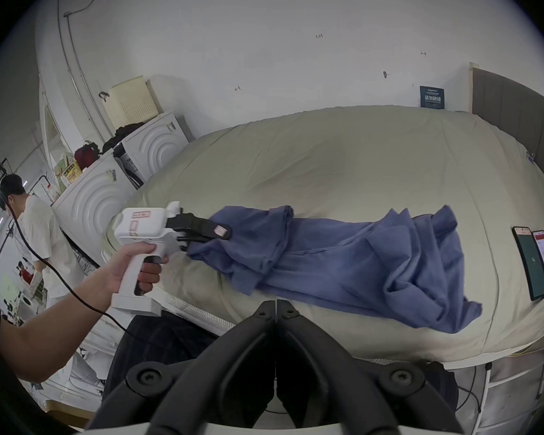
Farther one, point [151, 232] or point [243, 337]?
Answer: point [151, 232]
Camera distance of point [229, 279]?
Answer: 295 mm
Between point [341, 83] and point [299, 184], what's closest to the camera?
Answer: point [299, 184]
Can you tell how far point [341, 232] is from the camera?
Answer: 282 mm
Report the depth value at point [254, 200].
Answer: 443 mm
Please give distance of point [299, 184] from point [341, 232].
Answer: 191 mm
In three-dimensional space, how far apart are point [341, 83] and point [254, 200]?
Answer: 1000 mm
